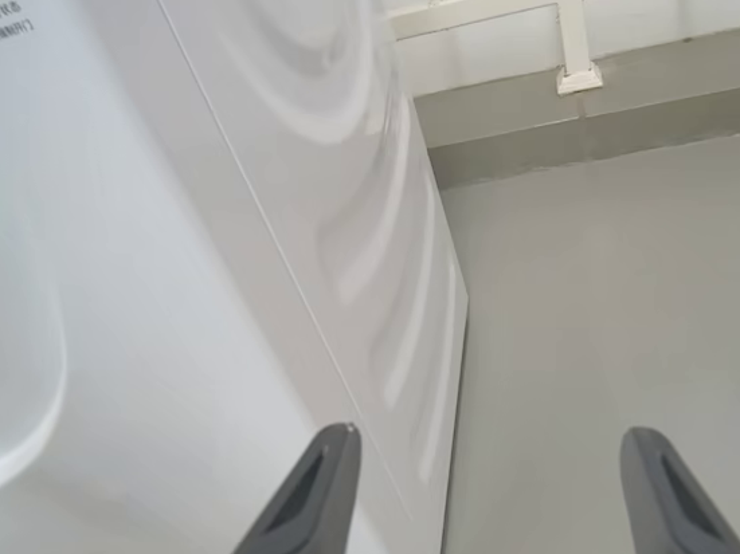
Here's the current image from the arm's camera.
How far is the point at (x=606, y=168) from me, looking through this camera?
97.4 cm
Which has the larger distance to the camera, the point at (x=49, y=124) or the point at (x=282, y=353)?
The point at (x=282, y=353)
Which is the closer of the two, the point at (x=298, y=175) or the point at (x=438, y=14)?
The point at (x=298, y=175)
Judge whether the point at (x=689, y=346) lies more than 32 cm away from the camera. True or false?
True
depth of the point at (x=411, y=287)
56.0 cm
In three-dimensional space, how far apart are the point at (x=411, y=287) and the point at (x=49, y=124)?
33.5 cm
